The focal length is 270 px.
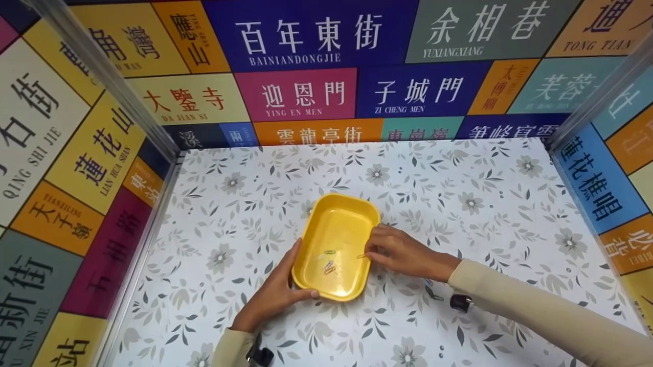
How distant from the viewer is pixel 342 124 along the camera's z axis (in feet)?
2.656

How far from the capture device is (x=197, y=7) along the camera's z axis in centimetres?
52.8

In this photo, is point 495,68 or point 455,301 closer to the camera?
point 455,301

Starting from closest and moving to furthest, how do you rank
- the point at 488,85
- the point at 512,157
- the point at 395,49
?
the point at 395,49, the point at 488,85, the point at 512,157

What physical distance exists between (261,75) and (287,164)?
0.864 feet

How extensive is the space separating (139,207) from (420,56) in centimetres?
85.5

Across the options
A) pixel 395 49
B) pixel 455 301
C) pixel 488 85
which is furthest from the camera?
pixel 488 85

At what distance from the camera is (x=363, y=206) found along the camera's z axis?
0.659m

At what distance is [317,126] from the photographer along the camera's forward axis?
820 mm

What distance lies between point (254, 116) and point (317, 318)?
0.567m

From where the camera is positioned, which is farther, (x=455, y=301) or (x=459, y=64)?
(x=459, y=64)

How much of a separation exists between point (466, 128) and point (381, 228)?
0.470m

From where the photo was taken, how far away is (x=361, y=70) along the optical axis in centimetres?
65.6

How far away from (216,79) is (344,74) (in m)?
0.324

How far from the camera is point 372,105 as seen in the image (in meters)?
0.751

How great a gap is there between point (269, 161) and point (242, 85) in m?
0.233

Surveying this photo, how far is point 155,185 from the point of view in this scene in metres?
0.838

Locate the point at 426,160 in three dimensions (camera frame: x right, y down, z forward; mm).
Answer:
(296, -68, 809)

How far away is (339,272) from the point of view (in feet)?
2.091

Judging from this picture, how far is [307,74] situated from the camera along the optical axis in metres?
0.671

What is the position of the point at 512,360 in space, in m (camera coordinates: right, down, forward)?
(0.365, 0.348, 0.531)

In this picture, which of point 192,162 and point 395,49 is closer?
point 395,49

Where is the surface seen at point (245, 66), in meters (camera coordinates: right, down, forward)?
(-0.195, -0.281, 0.651)
